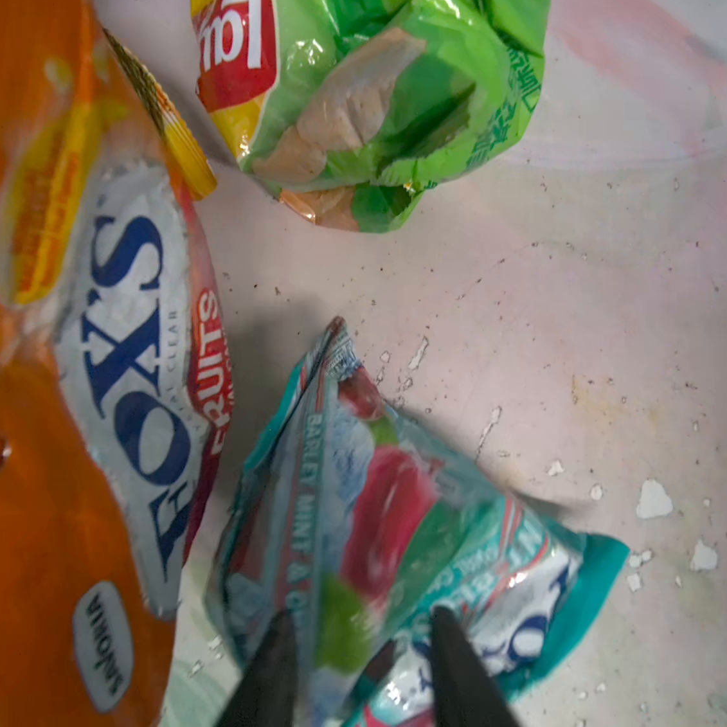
If I want the fingers aimed exactly at the green chip bag at 380,89, how do I shift them without going forward? -> 0 inches right and 4 inches up.
